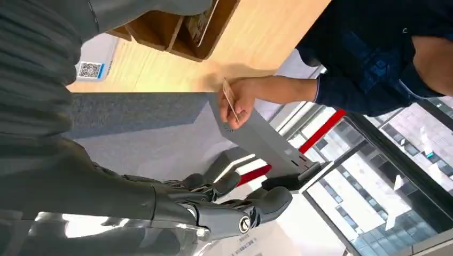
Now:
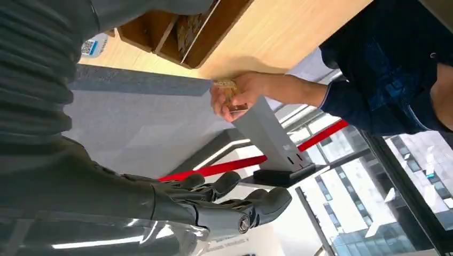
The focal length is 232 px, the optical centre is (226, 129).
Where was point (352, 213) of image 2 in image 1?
[366, 210]
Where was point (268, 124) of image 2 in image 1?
[265, 133]
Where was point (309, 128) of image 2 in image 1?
[302, 133]
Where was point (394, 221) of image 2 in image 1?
[409, 209]
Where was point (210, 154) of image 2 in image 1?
[212, 179]
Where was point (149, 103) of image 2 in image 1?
[144, 138]
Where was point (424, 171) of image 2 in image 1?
[423, 152]
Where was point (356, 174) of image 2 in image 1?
[359, 170]
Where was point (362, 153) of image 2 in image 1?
[359, 146]
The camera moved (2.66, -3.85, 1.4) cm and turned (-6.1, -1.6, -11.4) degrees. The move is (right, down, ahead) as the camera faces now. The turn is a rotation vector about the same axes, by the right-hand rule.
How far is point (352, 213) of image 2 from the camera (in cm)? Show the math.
Same point in image 1: (366, 210)
Lens distortion: small
Without the rotation = (366, 210) rotated by (6.1, 1.6, 11.4) degrees = (353, 210)
Shift in y = 210 - 213 = -3 px, too small to triangulate
Depth ~ 366.6 cm
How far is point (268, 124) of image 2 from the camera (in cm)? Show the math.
Same point in image 1: (265, 133)
Lens distortion: small
Without the rotation = (265, 133) rotated by (6.1, 1.6, 11.4) degrees = (273, 117)
Shift in y = 117 - 124 = -7 px, too small to triangulate
Depth ~ 132.8 cm
